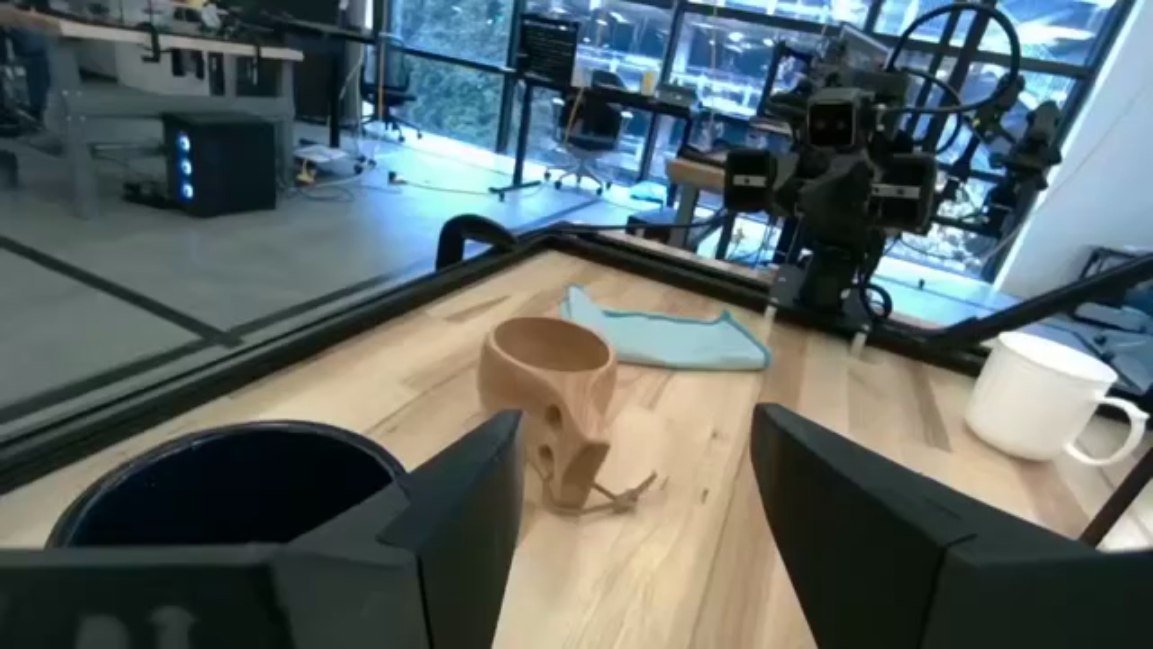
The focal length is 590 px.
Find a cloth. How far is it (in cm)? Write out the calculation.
Position in the image: (681, 343)
Endpoints: (564, 318), (770, 353)
Size in pixels = √((770 - 564)² + (353 - 318)²) = 209 px
Physical size ≈ 20.9 cm
Depth = focal length · physical size / size in pixels = 590 · 20.9 / 209 = 59.0 cm
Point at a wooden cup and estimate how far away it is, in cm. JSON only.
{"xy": [546, 375], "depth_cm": 32.1}
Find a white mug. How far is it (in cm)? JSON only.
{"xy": [1042, 381], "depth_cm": 48.4}
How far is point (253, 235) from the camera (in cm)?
277.0
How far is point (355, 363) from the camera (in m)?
0.454
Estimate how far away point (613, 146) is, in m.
4.191
